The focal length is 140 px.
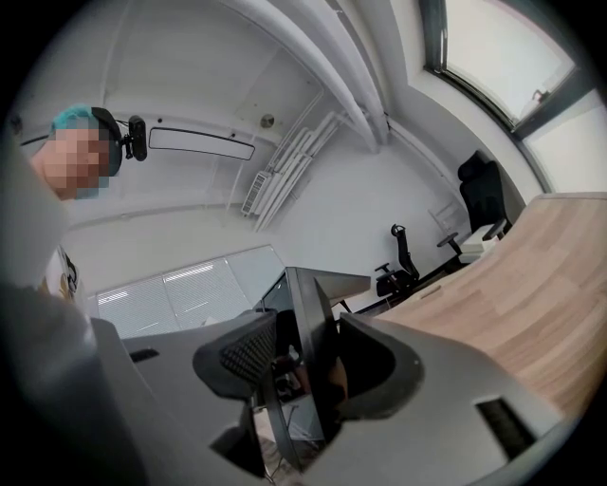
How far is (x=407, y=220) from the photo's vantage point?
1.837 meters

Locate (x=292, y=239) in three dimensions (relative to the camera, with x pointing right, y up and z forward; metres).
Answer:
(-0.293, 0.100, 3.212)

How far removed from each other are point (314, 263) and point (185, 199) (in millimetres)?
2819

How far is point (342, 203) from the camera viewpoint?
2.403m

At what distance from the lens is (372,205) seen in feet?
6.942

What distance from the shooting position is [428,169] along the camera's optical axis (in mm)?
1504

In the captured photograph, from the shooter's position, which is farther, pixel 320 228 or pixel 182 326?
pixel 320 228

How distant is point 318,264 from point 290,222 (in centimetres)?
110.9

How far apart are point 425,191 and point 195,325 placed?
3728mm

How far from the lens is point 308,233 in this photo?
9.592 ft

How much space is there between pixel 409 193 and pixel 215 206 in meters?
3.709

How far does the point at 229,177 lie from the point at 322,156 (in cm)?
182.9

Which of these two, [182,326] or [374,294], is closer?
[182,326]

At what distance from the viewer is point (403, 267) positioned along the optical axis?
1778 mm

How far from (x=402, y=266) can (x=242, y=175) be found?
318.2 centimetres

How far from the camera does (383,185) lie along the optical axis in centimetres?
195.6

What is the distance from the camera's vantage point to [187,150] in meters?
1.112

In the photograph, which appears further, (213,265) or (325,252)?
(325,252)

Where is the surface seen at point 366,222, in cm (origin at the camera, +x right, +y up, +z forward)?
(99.1, 35.0, 221.4)

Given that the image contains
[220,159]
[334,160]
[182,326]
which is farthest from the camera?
[334,160]

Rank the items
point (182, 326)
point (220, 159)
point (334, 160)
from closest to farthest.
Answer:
point (182, 326), point (220, 159), point (334, 160)

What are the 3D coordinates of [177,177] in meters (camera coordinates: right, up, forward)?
(-2.063, 1.070, 1.739)

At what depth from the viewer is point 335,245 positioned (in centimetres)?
261.1
